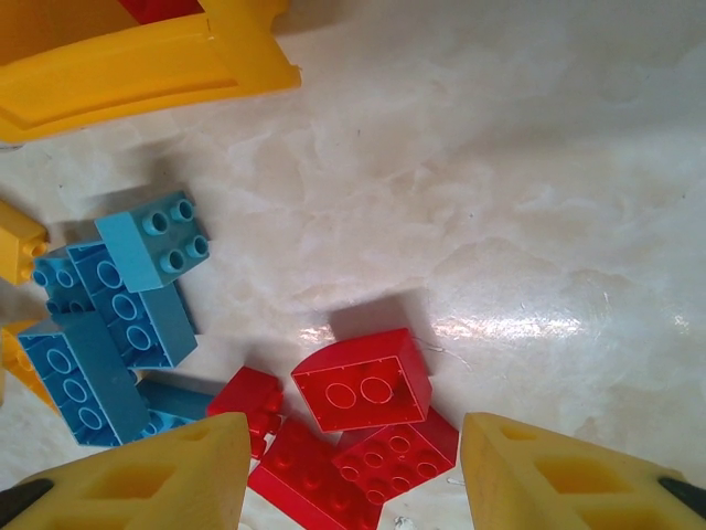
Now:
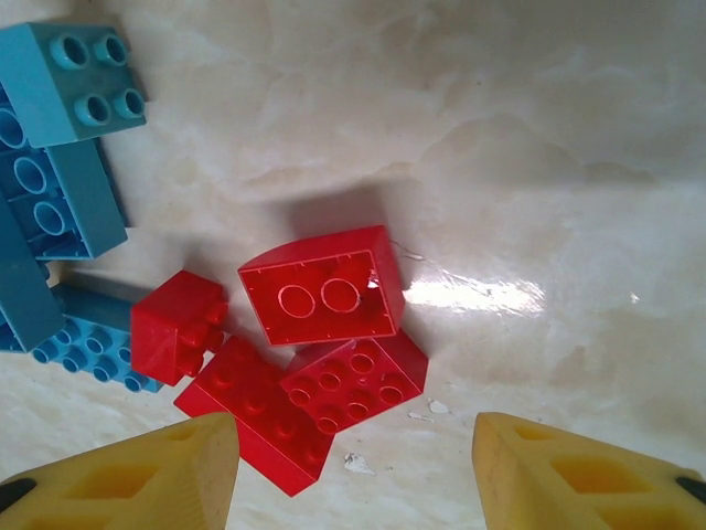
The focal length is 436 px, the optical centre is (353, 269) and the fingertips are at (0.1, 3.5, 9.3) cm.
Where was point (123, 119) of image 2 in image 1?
[192, 258]
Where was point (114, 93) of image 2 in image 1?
[185, 241]
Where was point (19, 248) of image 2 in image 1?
[116, 363]
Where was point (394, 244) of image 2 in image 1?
[417, 340]
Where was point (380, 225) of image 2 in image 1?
[403, 328]
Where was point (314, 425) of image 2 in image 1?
[365, 497]
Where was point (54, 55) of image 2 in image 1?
[145, 228]
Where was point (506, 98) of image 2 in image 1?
[495, 226]
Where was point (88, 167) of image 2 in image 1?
[166, 293]
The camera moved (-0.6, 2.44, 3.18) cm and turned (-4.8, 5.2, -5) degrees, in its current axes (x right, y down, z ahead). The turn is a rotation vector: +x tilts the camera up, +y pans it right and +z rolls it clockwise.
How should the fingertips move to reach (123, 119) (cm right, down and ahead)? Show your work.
Match in image 1: (192, 258)
Lens distortion: small
Without the rotation = (192, 258) rotated by (4.8, -5.2, 5) degrees = (147, 204)
Parallax in y = 204 - 119 = 85 px
Pixels from centre = 204 - 269 = -65 px
Depth = (focal length · move down - pixels from centre · move ahead) / parallax = (436 · 2.44 - (-65) · 3.18) / 85 = (1063.84 - (-206.7)) / 85 = 1270.54 / 85 = 14.9 cm
Right of the camera ≈ -8.0 cm
Down from the camera ≈ -5.2 cm
From the fingertips = (right, down, depth) - fingertips = (-8.0, -5.2, 14.9) - (0.1, 3.5, 9.3) = (-8.1, -8.7, 5.6) cm
Would closing now pinch that exact spot? no
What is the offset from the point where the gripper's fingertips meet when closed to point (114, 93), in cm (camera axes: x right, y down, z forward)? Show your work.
Match in image 1: (185, 241)
Lens distortion: small
Without the rotation = (185, 241) rotated by (4.8, -5.2, 5) degrees = (141, 185)
Parallax in y = 185 - 93 = 92 px
Pixels from centre = 185 - 269 = -84 px
Depth = (focal length · move down - pixels from centre · move ahead) / parallax = (436 · 2.44 - (-84) · 3.18) / 92 = (1063.84 - (-267.12)) / 92 = 1330.96 / 92 = 14.5 cm
Right of the camera ≈ -8.1 cm
Down from the camera ≈ -6.0 cm
From the fingertips = (right, down, depth) - fingertips = (-8.1, -6.0, 14.5) - (0.1, 3.5, 9.3) = (-8.2, -9.5, 5.2) cm
Would closing now pinch that exact spot? no
